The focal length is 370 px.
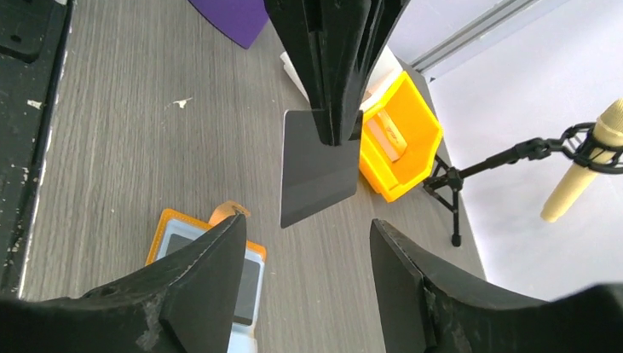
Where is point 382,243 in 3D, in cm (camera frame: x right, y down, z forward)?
(2.2, 2.1, 11.6)

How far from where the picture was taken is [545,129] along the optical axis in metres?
0.69

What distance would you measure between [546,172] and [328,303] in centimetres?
52.1

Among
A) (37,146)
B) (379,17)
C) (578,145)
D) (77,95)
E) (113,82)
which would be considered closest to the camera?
(379,17)

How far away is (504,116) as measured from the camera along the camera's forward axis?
754mm

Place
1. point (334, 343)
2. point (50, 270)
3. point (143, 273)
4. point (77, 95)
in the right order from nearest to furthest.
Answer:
point (143, 273) < point (50, 270) < point (77, 95) < point (334, 343)

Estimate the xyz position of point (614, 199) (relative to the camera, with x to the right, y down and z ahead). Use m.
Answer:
(0.491, 0.038, 0.590)

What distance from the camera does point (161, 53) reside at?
1.192 feet

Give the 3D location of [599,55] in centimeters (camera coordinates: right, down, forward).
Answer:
(51.3, -21.4, 65.3)

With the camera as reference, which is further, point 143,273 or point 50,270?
point 50,270

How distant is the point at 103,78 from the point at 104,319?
12.48 inches

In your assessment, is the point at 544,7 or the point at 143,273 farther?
the point at 544,7

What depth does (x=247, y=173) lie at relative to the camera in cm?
38.1

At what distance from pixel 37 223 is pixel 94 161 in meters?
0.06

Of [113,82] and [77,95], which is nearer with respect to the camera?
[77,95]

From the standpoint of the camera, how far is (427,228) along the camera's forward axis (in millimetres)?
602

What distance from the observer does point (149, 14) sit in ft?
1.22

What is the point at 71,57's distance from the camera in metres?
0.30

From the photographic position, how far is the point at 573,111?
0.66 m

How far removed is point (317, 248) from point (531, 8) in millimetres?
698

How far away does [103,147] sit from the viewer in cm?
28.7

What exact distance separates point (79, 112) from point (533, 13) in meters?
0.83

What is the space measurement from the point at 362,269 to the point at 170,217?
0.810 ft
